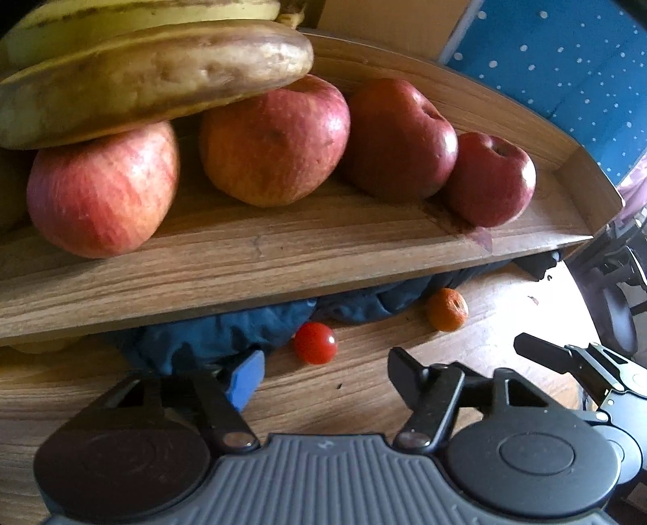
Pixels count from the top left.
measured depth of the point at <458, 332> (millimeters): 223
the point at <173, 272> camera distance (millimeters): 110
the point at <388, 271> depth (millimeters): 144
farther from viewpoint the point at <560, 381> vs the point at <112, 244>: point at <560, 381>
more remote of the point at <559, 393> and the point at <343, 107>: point at <559, 393>
